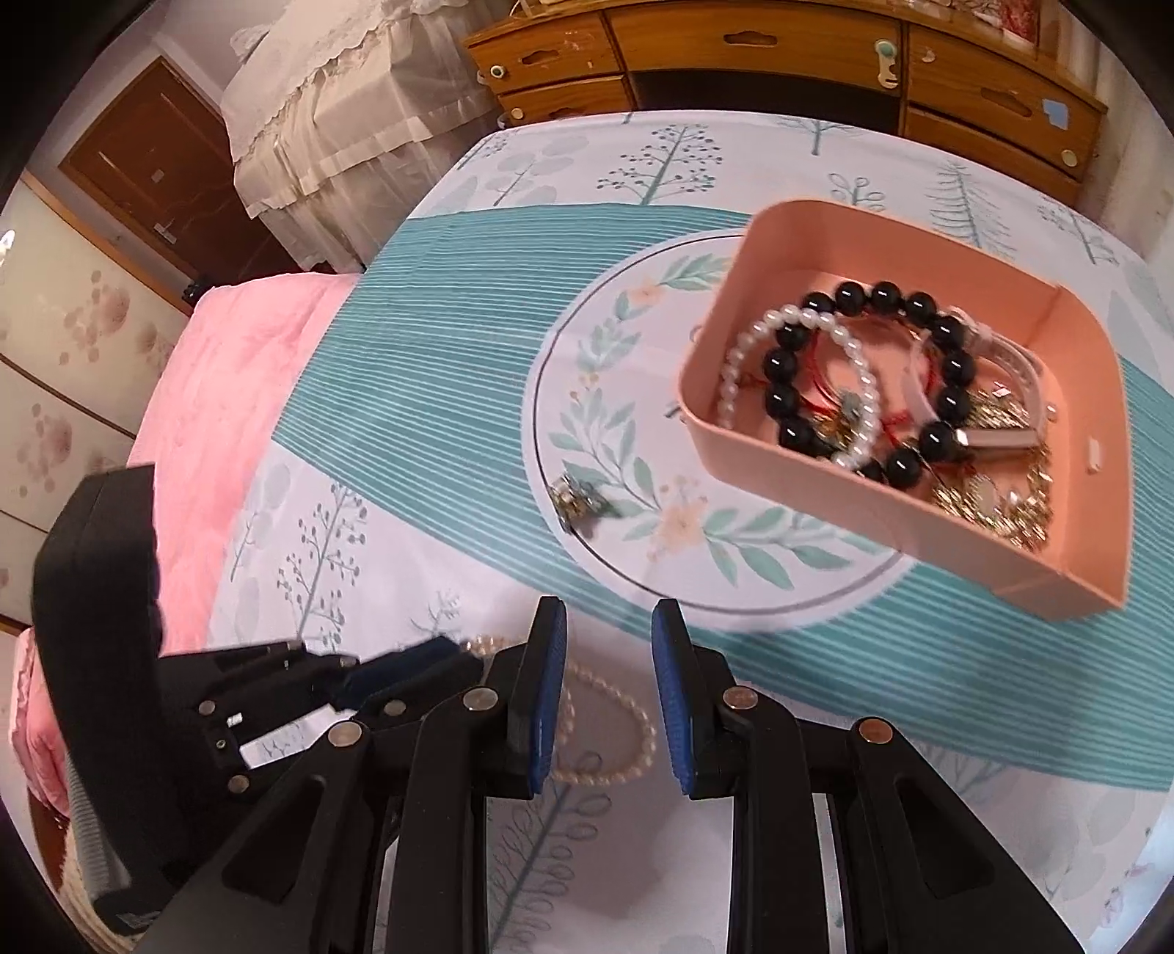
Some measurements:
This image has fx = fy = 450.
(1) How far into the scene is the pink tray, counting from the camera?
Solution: 17.3 cm from the camera.
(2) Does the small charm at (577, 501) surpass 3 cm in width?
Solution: Nope
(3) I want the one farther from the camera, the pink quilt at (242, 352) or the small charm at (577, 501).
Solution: It's the pink quilt.
